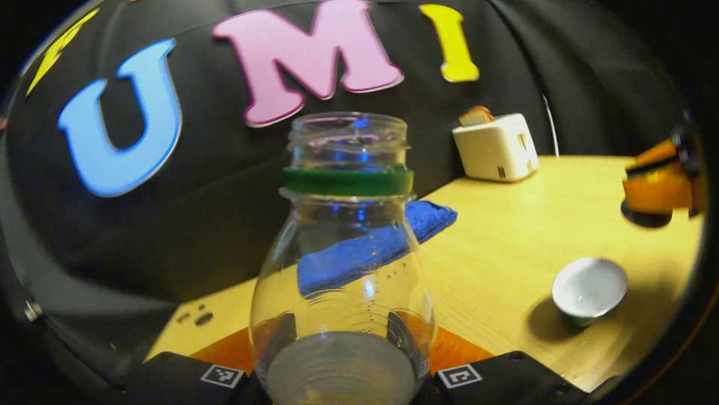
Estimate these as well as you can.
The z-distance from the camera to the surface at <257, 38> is 34.6 cm.
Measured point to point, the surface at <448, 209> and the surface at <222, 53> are 58.2 cm apart.
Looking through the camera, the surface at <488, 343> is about 18.1 cm away.
